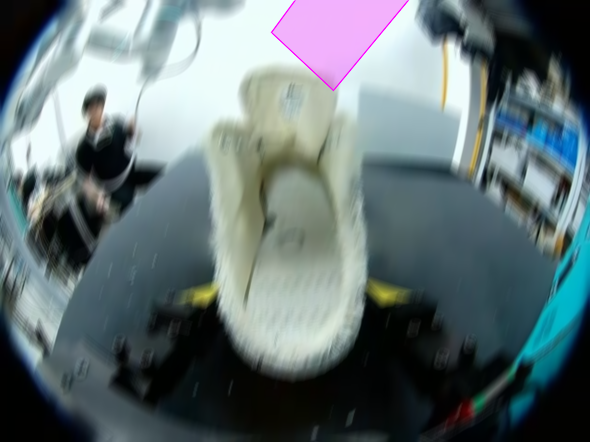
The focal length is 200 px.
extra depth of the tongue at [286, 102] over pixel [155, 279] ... 28 millimeters.
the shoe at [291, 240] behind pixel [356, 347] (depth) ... 60 millimeters.
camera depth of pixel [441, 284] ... 116 millimeters.
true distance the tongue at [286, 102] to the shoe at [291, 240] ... 120 millimeters.
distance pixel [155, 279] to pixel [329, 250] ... 142 millimeters.
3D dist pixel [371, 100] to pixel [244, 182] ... 307 millimeters.
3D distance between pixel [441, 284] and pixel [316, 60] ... 1596 millimeters.
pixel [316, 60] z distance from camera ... 1106 millimeters.
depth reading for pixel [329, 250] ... 136 millimeters.
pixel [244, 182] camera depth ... 135 millimeters.
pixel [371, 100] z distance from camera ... 294 millimeters.
